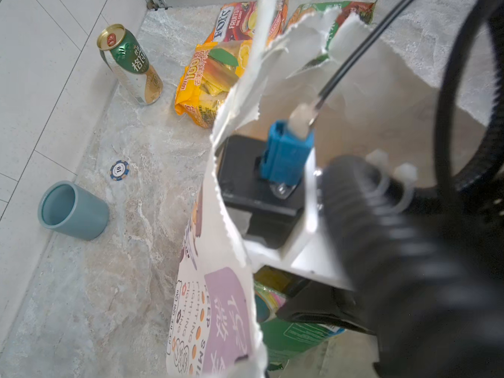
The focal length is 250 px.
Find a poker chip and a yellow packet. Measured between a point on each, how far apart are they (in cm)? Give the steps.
Poker chip: at (119, 171), depth ~ 48.7 cm
Yellow packet: at (218, 63), depth ~ 43.5 cm
Gap across the image ~ 25.8 cm
Depth gap = 48.7 - 43.5 = 5.2 cm
Distance = sqrt(gap across the image**2 + depth gap**2) = sqrt(25.8**2 + 5.2**2) = 26.3 cm
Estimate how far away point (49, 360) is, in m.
0.399
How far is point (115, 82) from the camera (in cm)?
58.4
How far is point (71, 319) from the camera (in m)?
0.413
